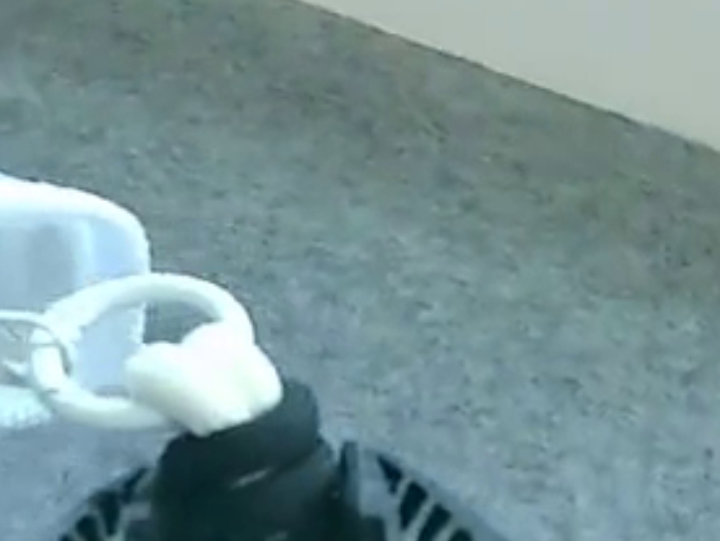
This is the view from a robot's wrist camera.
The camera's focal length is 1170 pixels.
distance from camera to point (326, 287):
396 mm
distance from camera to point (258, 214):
412 mm
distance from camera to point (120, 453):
308 mm
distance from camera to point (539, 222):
468 mm
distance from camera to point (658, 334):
441 mm
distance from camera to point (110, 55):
449 mm
